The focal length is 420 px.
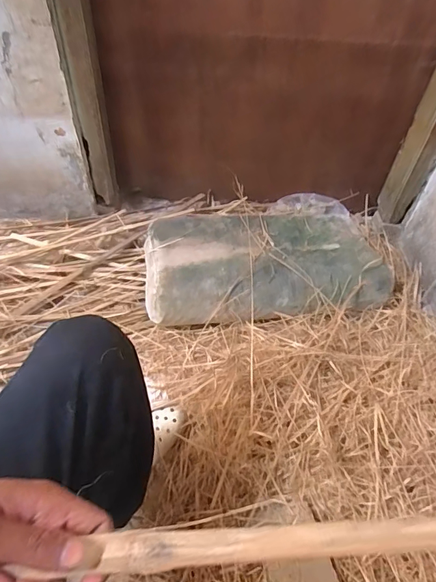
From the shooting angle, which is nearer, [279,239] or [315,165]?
[279,239]

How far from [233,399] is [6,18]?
916mm

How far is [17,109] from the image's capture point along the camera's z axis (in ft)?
3.338

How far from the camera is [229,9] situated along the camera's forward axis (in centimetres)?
98.0

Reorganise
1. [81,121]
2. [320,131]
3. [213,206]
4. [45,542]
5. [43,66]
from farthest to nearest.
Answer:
[213,206], [320,131], [81,121], [43,66], [45,542]

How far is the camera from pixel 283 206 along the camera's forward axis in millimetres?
1319

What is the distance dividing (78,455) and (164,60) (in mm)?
963

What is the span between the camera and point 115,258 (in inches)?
45.99

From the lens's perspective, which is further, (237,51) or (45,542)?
(237,51)

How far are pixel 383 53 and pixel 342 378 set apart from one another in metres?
0.778

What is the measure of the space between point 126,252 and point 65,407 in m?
0.766

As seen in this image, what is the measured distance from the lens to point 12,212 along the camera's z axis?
124.8 cm

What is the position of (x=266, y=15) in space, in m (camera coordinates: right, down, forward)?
(0.114, -0.647, 0.991)

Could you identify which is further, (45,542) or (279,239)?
(279,239)

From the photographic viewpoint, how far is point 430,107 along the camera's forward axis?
1.070m

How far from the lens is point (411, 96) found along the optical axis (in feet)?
3.629

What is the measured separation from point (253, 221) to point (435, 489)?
75.5 centimetres

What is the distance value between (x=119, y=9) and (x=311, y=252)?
2.463 ft

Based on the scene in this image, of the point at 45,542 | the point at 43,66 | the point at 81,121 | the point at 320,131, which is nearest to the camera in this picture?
the point at 45,542

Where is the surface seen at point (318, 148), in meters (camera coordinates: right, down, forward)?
(0.290, -0.411, 1.212)

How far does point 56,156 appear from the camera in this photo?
43.86 inches

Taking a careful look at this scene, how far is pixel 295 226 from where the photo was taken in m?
1.174

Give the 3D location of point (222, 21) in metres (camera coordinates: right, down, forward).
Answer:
(0.010, -0.633, 0.991)
